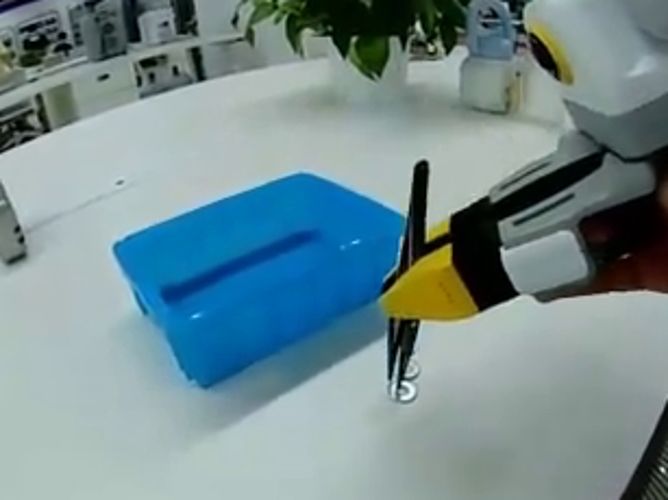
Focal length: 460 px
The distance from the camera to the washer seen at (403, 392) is 0.241m.
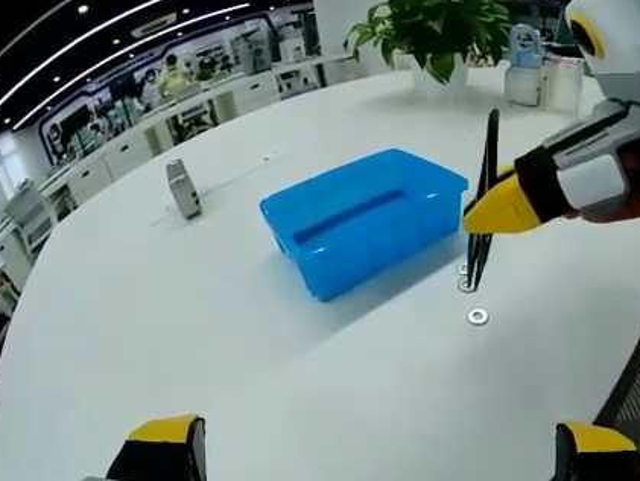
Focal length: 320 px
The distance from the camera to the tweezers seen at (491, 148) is 0.155m.
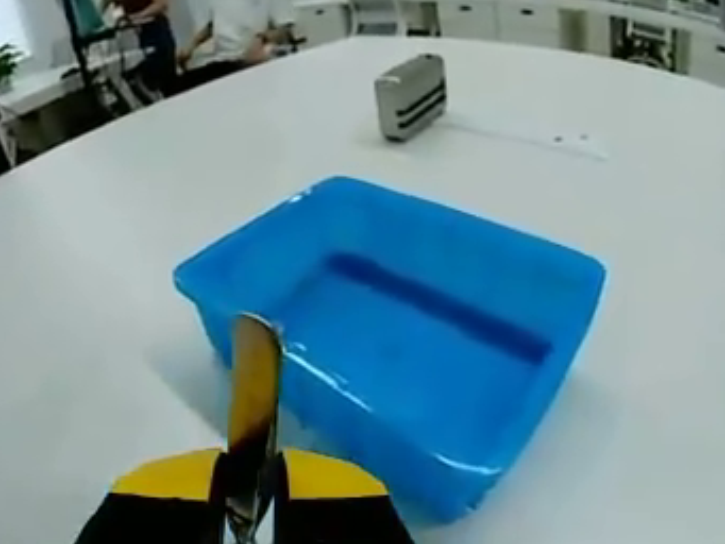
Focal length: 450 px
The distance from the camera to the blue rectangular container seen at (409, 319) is 0.238m.
